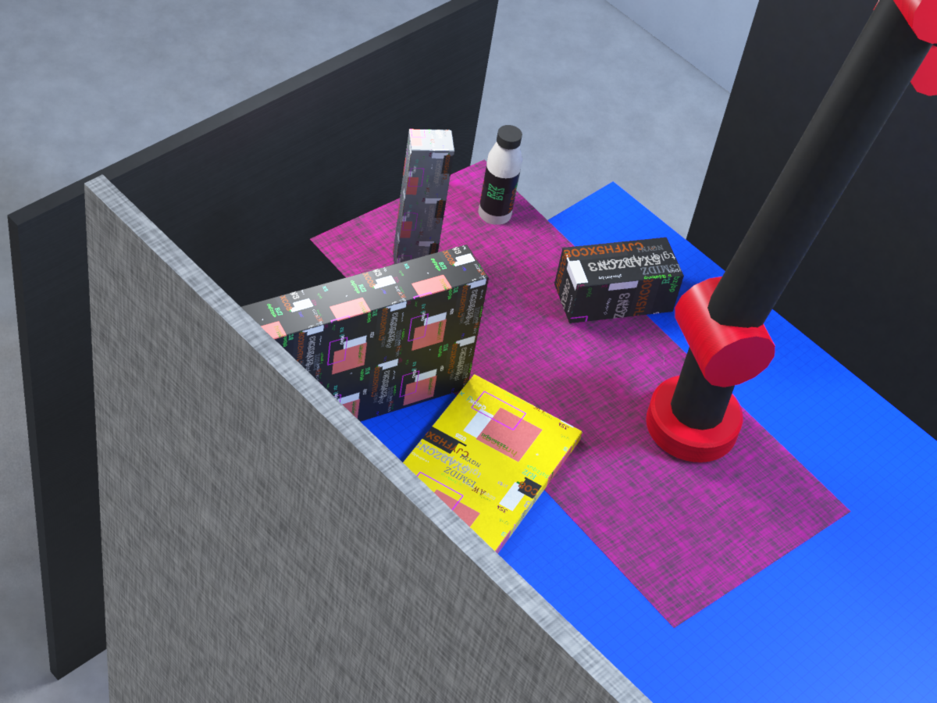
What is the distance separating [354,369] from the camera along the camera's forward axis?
6.467ft

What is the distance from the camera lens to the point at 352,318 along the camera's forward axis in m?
1.903

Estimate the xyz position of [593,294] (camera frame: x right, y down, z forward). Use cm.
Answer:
(14.9, -6.8, 216.0)

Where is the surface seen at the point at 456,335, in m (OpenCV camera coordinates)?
(-0.013, -0.018, 2.014)

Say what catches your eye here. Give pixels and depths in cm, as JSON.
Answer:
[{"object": "book", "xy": [492, 458], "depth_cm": 202.3}]

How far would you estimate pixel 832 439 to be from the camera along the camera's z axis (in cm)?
212.4

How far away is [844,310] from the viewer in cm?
251.0

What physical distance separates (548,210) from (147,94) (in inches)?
32.66

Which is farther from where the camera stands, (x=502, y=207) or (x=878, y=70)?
(x=502, y=207)

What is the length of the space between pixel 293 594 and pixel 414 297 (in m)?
0.374

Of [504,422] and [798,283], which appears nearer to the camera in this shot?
[504,422]

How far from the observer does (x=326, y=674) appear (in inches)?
68.62

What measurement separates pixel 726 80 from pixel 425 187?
6.032 feet

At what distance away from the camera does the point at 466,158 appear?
8.506 ft

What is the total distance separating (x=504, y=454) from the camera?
202.8 centimetres

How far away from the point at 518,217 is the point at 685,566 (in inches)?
21.52

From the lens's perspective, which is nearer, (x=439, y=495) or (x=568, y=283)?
(x=439, y=495)

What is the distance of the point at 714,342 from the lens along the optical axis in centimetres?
193.5
